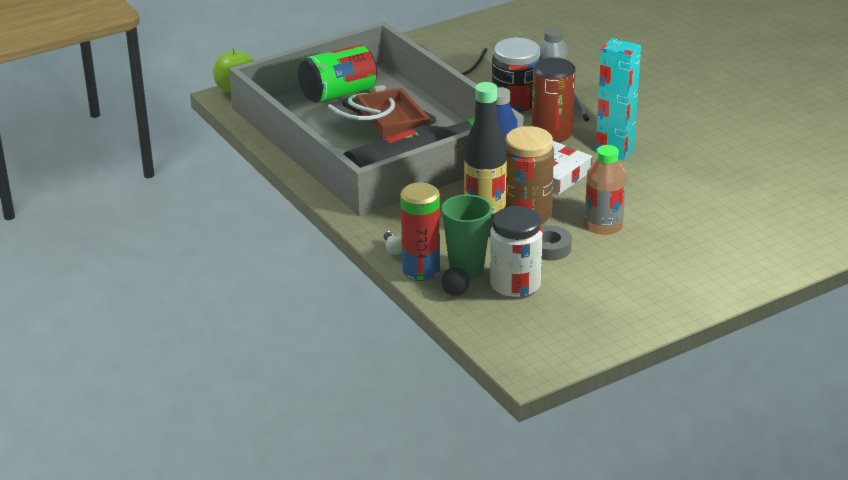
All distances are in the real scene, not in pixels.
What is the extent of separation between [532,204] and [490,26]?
0.667m

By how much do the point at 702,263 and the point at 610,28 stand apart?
0.747 meters

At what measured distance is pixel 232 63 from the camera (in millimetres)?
2717

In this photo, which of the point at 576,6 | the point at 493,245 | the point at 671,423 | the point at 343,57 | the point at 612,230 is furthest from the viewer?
the point at 671,423

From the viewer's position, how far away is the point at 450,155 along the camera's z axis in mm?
2487

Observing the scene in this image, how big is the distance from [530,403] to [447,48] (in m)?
0.980

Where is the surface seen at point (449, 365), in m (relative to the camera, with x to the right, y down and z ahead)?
(0.056, 0.277, 3.625)

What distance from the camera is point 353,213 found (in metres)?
2.448

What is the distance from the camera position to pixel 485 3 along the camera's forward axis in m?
5.149

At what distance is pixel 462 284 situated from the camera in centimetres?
224.6

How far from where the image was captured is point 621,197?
2.367 metres

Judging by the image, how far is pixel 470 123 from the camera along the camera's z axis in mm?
2566

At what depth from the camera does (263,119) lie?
8.611 ft

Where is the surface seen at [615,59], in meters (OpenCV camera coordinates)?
(0.289, -0.272, 2.480)

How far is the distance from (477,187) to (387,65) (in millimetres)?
553

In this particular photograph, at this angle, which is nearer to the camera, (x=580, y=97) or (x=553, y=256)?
(x=553, y=256)

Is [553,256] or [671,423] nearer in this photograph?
[553,256]

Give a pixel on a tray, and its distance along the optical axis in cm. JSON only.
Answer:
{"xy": [400, 114], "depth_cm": 260.1}
